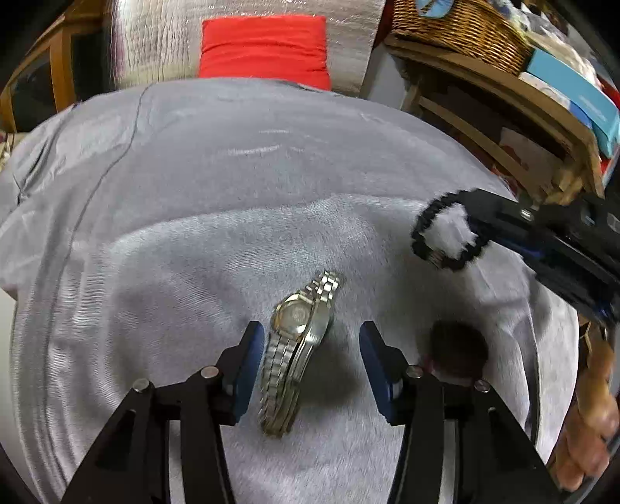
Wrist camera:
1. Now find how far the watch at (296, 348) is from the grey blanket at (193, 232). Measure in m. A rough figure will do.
0.12 metres
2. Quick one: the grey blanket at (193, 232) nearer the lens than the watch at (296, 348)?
no
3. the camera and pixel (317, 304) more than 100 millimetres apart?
yes
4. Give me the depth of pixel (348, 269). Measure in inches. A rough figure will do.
7 inches
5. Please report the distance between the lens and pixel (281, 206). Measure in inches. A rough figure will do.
8 inches
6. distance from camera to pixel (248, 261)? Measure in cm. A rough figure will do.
16 centimetres
